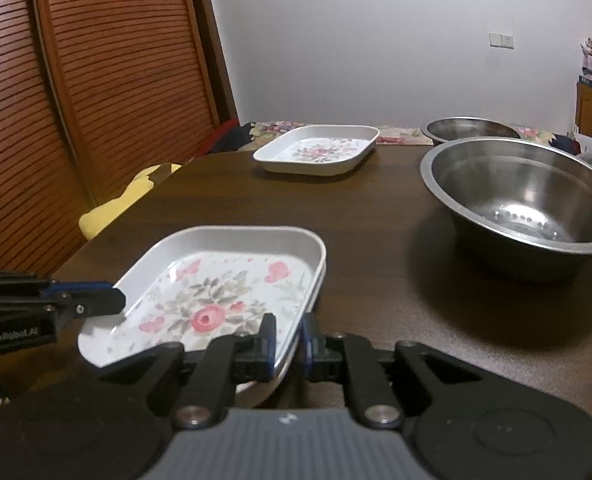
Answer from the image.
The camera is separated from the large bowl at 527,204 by 242 mm.
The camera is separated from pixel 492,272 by 200 mm.
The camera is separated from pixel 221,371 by 76 mm.
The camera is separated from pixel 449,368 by 79 mm.
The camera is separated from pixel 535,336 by 149 mm.
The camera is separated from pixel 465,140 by 253 mm.
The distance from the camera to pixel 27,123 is 582 mm.
